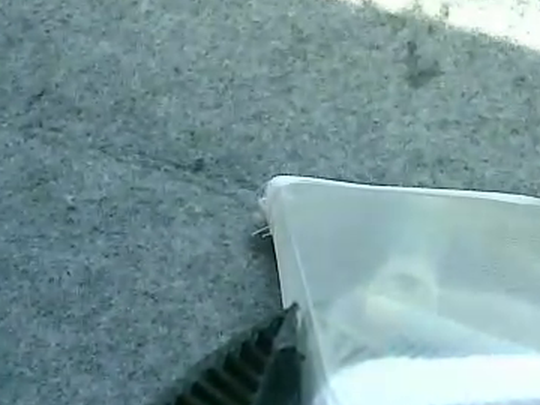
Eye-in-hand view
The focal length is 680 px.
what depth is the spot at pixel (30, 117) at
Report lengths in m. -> approximately 0.34 m
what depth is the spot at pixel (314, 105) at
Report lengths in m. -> approximately 0.32 m
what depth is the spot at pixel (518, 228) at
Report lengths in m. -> approximately 0.26 m
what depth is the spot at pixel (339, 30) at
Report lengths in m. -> approximately 0.34 m
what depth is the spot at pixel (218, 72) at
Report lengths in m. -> approximately 0.33 m
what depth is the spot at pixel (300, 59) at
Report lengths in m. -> approximately 0.33 m
